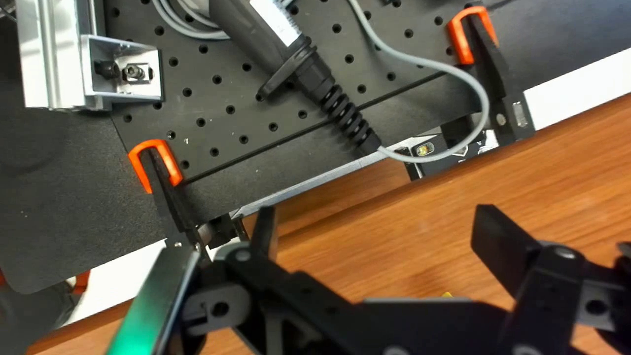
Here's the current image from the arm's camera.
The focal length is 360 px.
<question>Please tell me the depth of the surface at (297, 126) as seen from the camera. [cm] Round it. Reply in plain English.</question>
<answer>That's 28 centimetres.</answer>
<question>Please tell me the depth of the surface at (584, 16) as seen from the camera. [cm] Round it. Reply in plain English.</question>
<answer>That's 28 centimetres.</answer>
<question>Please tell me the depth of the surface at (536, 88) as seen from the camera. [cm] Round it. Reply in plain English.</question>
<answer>That's 30 centimetres.</answer>
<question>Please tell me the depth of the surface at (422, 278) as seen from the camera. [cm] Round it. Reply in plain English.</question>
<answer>That's 30 centimetres.</answer>
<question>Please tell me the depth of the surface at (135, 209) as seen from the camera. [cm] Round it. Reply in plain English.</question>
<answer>That's 29 centimetres.</answer>
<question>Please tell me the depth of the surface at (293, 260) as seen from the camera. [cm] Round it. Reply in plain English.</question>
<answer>That's 29 centimetres.</answer>
